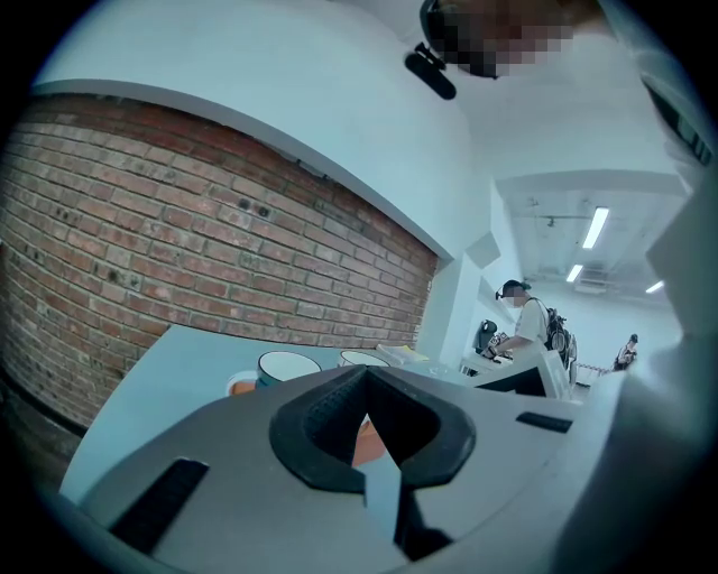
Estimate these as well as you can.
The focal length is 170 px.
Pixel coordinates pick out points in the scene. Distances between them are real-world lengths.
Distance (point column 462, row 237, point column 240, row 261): 47.4 inches
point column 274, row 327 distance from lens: 22.2 inches
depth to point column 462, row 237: 39.4 inches
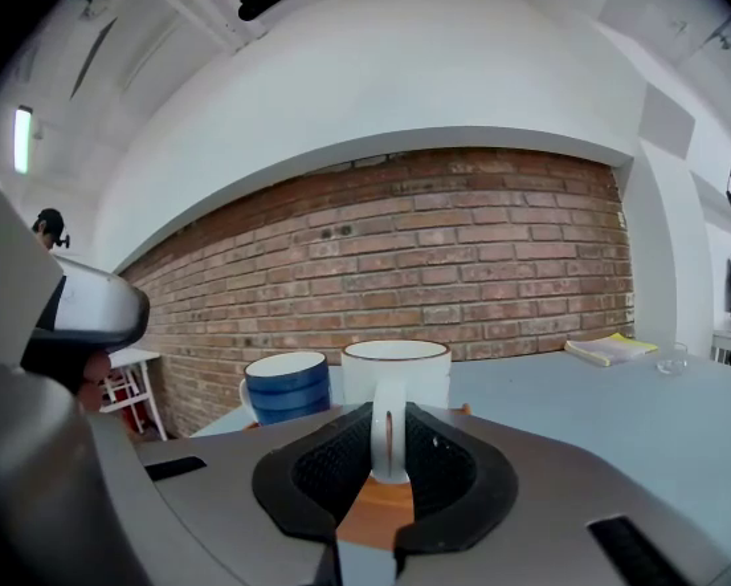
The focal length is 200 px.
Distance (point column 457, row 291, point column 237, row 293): 31.8 inches
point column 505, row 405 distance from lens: 11.1 inches
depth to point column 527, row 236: 19.0 inches
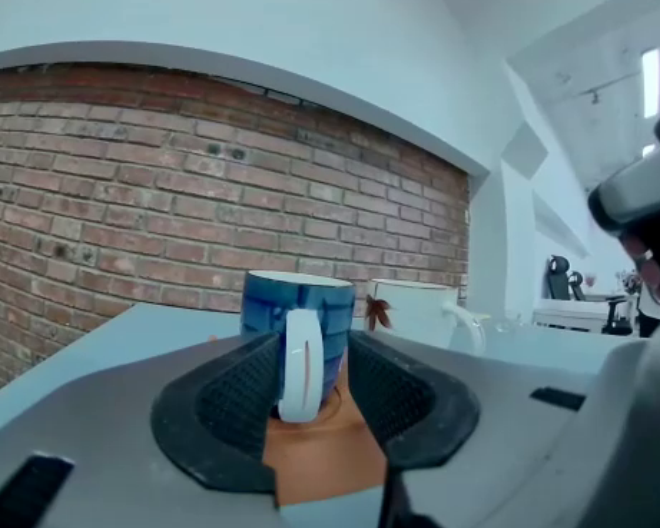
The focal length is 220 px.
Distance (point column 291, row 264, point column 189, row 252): 10.7 inches
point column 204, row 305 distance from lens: 19.8 inches
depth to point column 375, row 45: 21.1 inches
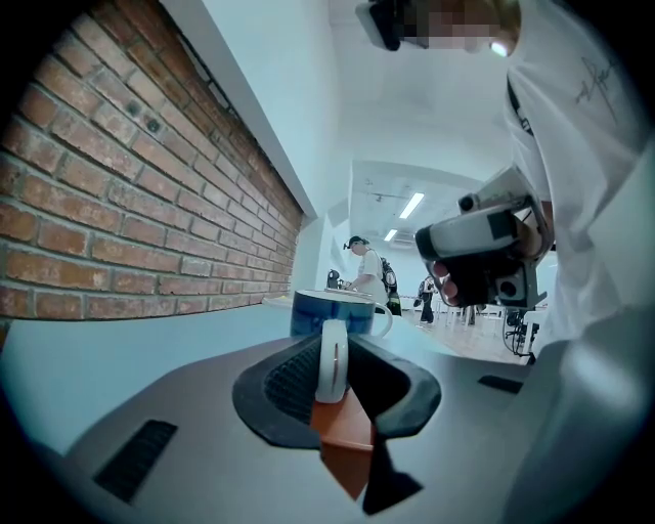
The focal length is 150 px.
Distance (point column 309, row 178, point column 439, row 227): 36.3 inches
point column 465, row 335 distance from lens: 97.9 inches
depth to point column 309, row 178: 33.7 inches
